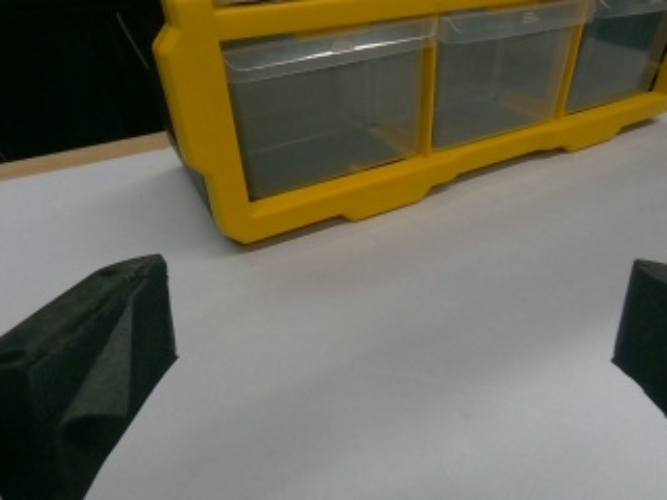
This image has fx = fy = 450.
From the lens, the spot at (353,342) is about 20 centimetres away.
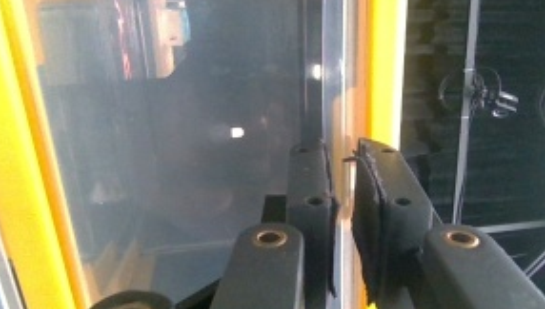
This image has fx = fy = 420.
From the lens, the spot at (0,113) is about 10 centimetres away.
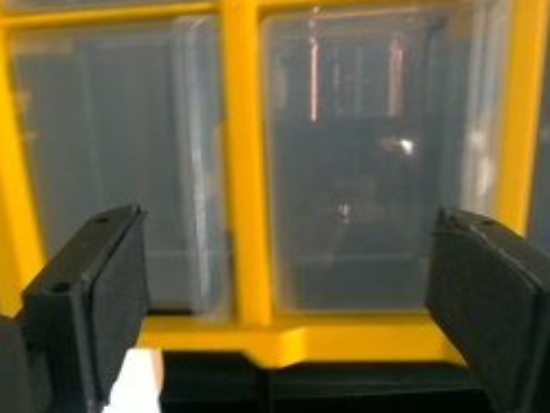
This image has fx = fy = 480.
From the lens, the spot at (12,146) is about 18 centimetres away.
